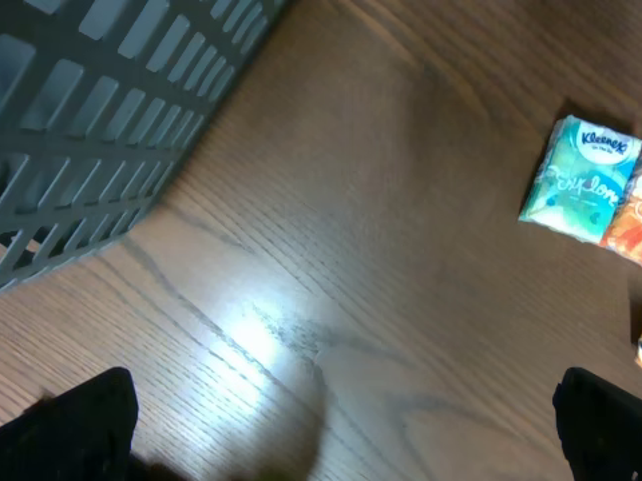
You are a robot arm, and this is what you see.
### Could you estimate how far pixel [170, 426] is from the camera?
0.357 metres.

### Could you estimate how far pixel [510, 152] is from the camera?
0.308 metres.

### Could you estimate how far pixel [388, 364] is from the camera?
0.332 metres.

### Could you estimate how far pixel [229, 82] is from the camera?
0.311 metres.

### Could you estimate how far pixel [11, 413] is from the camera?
0.371 metres.

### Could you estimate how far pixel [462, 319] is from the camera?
0.323 metres.

